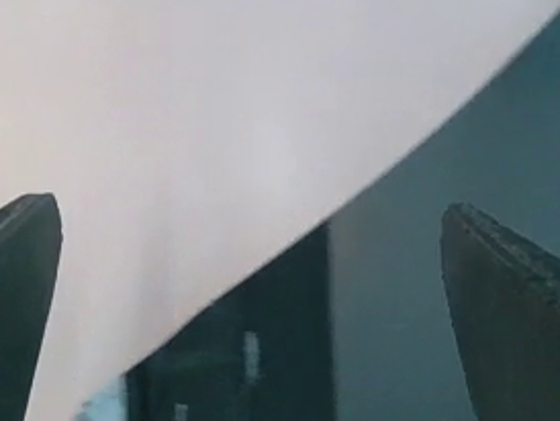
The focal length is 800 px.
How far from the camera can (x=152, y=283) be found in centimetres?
45.2

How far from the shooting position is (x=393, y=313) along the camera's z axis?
527 millimetres

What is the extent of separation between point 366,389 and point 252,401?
0.258ft

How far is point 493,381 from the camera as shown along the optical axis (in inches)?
4.75

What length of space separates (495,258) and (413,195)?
0.42 meters

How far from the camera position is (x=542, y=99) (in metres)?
0.57

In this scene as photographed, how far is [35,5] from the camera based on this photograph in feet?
1.37

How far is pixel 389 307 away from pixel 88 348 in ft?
0.63

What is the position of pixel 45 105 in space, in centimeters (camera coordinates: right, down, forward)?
(-12.6, -5.7, 42.3)

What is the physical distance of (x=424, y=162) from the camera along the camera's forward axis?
1.738 ft

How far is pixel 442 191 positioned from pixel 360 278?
0.271 feet

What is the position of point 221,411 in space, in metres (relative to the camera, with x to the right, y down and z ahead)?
(-0.034, 0.116, 0.481)

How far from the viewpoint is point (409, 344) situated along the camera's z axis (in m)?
0.53

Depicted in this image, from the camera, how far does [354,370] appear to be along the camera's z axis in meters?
0.52

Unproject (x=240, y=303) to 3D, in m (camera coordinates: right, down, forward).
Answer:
(-0.024, 0.053, 0.480)

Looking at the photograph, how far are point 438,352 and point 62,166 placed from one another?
0.28 metres

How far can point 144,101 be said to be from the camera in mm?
440

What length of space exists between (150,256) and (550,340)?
14.47 inches
